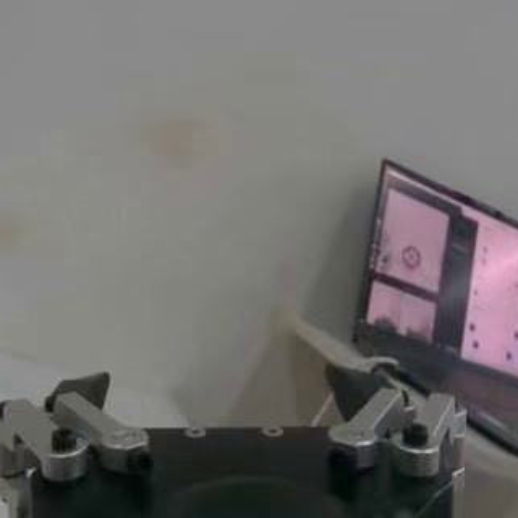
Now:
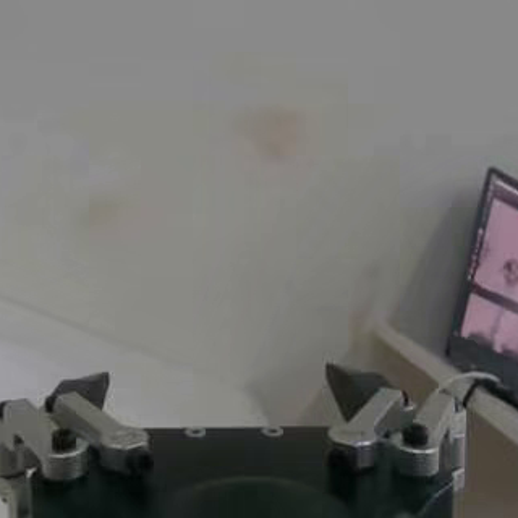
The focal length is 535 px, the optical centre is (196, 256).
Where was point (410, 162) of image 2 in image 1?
[309, 159]
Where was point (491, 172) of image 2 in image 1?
[385, 163]
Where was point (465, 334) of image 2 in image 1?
[371, 320]
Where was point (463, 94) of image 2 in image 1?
[354, 91]
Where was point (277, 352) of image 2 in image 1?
[196, 354]
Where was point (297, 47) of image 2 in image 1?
[189, 54]
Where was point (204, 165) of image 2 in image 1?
[106, 176]
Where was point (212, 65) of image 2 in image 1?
[105, 76]
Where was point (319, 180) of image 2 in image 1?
[223, 182]
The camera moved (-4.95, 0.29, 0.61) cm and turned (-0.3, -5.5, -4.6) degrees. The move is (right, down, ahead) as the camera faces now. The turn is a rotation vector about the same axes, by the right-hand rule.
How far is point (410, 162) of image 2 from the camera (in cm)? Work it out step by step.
In image 1: (309, 159)
Lens distortion: small
With the camera's turn undone = (309, 159) rotated by (0.3, 5.5, 4.6) degrees = (372, 165)
Shift in x = 372 - 410 = -38 px
Pixels from centre = 372 - 196 = 176 px
Depth = (focal length · move right - pixels from centre · move ahead) / shift = (535 · (-4.95) - 176 · 0.61) / (-38) = (-2648.25 - 107.36) / (-38) = -2755.61 / (-38) = 72.5 cm
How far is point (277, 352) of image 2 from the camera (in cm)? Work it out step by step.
In image 1: (196, 354)
Lens distortion: small
With the camera's turn undone = (196, 354) rotated by (0.3, 5.5, 4.6) degrees = (240, 353)
Shift in x = 240 - 277 = -37 px
Pixels from centre = 240 - 196 = 44 px
Depth = (focal length · move right - pixels from centre · move ahead) / shift = (535 · (-4.95) - 44 · 0.61) / (-37) = (-2648.25 - 26.84) / (-37) = -2675.09 / (-37) = 72.3 cm
